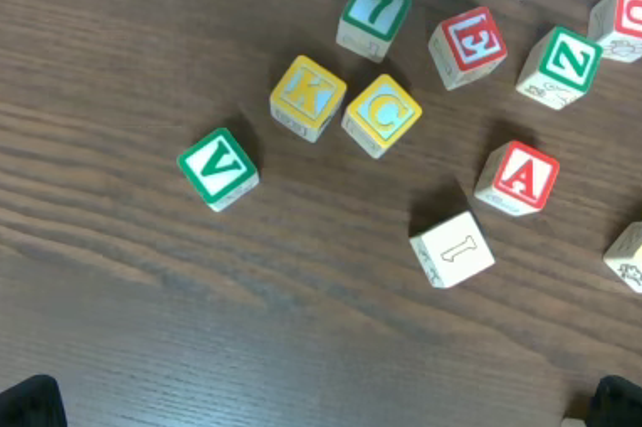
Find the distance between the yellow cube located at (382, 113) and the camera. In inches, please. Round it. That's 11 in.
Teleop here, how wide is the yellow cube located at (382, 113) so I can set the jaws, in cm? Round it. It measures about 4 cm.
